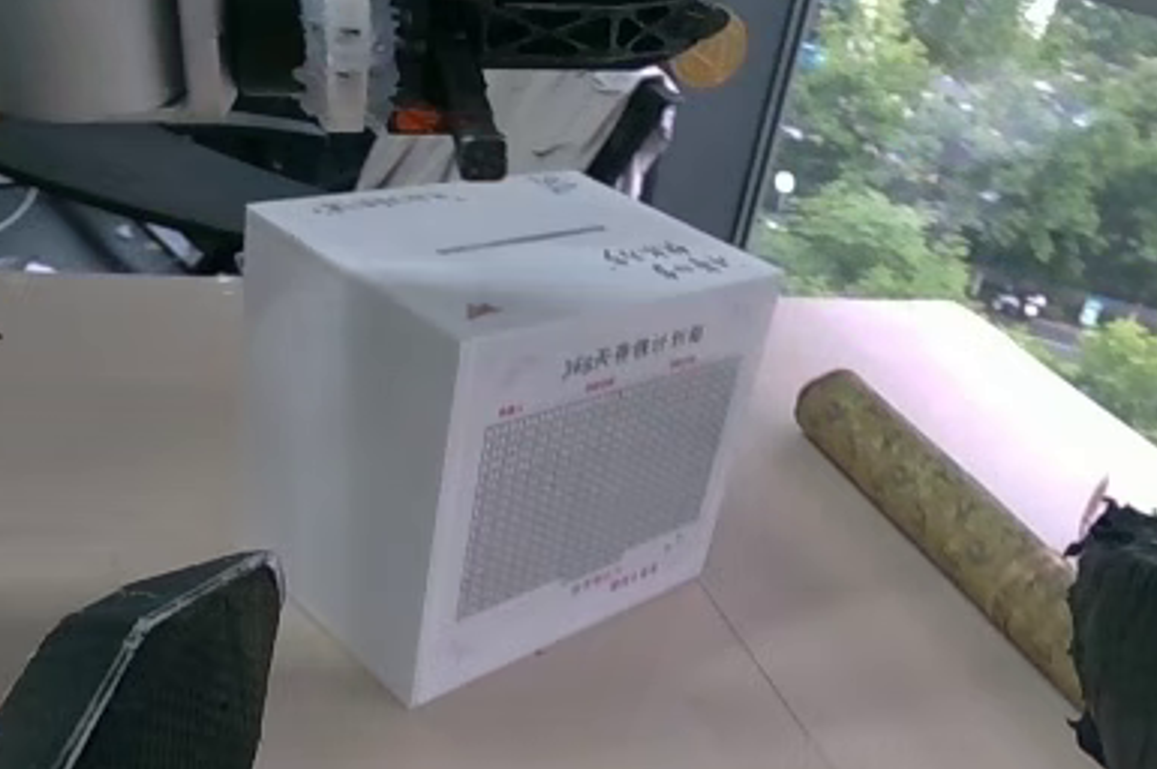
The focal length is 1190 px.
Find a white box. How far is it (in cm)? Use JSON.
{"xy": [506, 419], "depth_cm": 38.0}
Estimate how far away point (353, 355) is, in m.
0.386
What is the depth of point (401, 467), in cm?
38.2
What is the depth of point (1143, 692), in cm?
8.9
